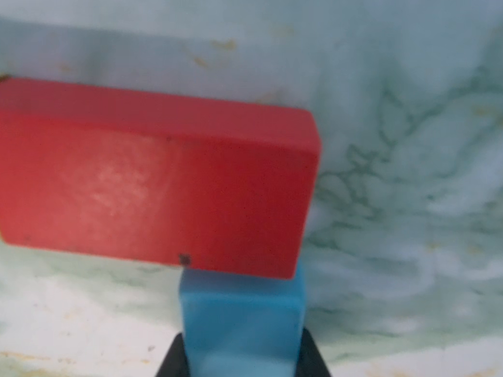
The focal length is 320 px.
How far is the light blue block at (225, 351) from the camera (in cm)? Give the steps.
Actual span ≈ 2.8 cm
Opposite edges: (186, 353), (298, 350)
Apparent span = √((298 − 186)² + (353 − 350)²) = 112 px
Depth = focal length × actual span / apparent span = 320 × 2.8 / 112 = 8.0 cm
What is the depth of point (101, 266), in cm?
8.9
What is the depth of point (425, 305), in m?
0.087
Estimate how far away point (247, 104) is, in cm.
6.3
